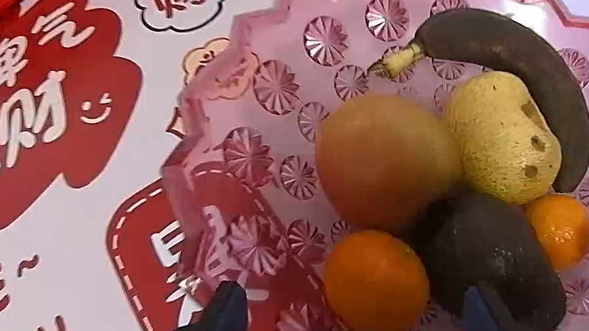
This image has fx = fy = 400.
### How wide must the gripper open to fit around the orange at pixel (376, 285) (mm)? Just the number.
44

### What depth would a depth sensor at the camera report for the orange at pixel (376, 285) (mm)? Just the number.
150

